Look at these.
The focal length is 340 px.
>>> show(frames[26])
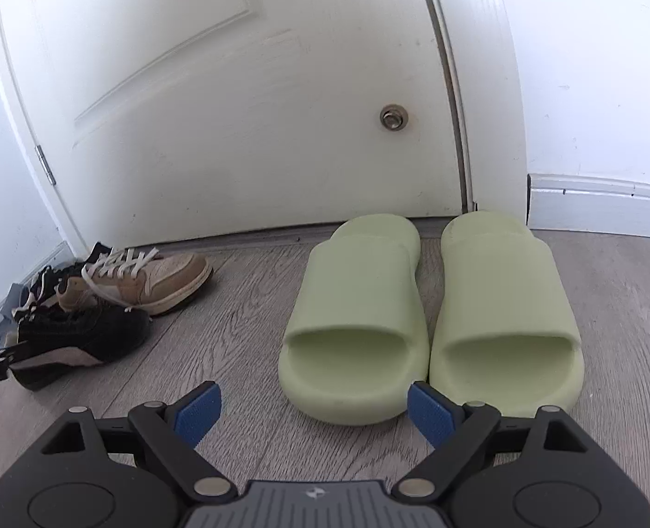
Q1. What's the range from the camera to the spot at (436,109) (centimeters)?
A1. About 32.5 cm.

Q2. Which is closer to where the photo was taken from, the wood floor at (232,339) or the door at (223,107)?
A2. The wood floor.

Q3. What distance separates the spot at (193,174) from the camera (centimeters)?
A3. About 47.7 cm.

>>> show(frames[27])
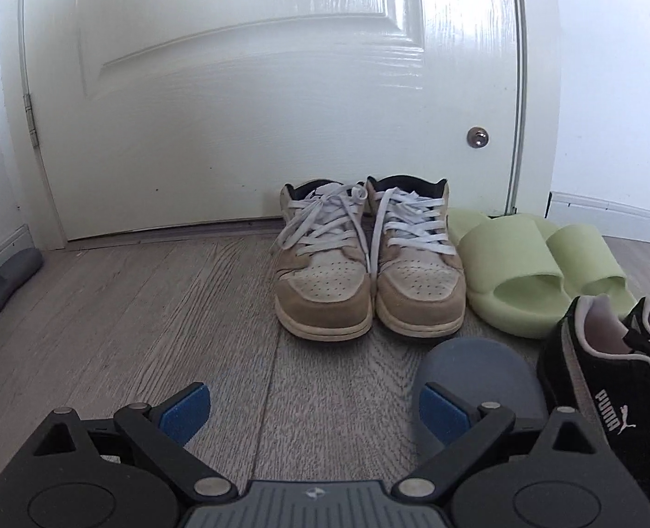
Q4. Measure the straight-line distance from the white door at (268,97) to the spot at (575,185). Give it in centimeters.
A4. About 50.1 cm.

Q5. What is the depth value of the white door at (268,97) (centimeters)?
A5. About 43.2 cm.

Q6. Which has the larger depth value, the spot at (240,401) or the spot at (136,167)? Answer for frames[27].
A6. The spot at (136,167).

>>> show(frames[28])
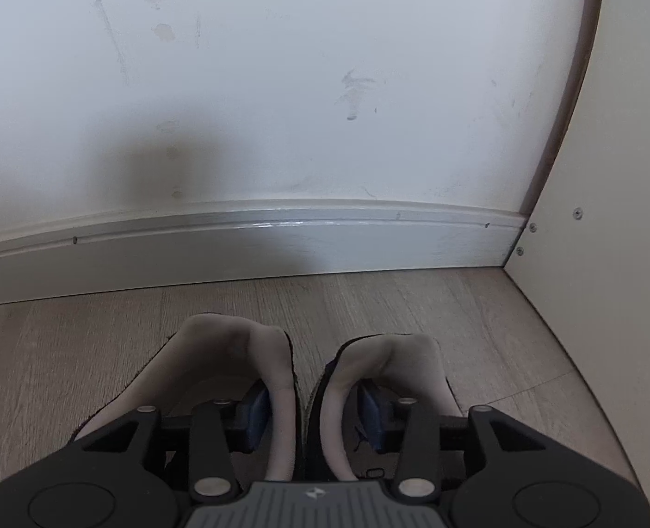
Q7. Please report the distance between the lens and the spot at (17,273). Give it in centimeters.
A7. About 17.5 cm.

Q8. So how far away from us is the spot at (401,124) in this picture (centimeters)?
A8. About 20.3 cm.

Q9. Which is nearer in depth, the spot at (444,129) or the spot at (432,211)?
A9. The spot at (444,129).

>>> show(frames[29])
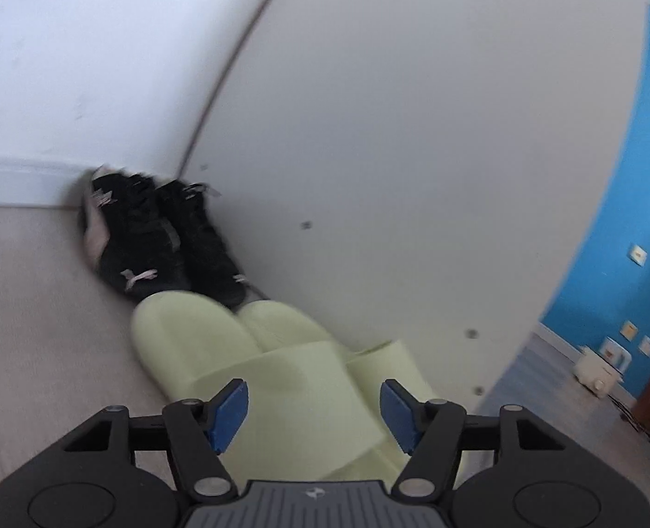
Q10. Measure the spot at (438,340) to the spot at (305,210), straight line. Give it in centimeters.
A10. About 20.7 cm.

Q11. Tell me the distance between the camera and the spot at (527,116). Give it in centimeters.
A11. About 28.5 cm.

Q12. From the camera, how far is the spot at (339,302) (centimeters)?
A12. About 37.6 cm.

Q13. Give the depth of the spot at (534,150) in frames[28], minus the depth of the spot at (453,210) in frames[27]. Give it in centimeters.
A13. -24.0 cm.

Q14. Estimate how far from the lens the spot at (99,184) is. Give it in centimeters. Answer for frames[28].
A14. About 17.3 cm.

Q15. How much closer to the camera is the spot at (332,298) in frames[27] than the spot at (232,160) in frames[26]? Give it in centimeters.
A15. 16.1 cm.

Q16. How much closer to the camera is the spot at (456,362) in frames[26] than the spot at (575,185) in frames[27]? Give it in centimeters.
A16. 26.4 cm.

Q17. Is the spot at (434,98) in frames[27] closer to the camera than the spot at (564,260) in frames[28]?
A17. No.

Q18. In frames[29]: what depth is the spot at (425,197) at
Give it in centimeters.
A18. About 33.3 cm.

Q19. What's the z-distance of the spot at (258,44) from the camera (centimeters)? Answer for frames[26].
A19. About 33.8 cm.

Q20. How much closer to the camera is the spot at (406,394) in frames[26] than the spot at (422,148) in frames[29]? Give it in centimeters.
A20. 13.5 cm.

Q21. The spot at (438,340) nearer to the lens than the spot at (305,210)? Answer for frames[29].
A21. Yes.

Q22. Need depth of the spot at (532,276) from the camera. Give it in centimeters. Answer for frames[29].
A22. About 29.0 cm.

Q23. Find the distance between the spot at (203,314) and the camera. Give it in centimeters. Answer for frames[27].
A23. About 34.5 cm.

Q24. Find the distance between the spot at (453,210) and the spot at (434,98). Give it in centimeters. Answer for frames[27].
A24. About 16.2 cm.

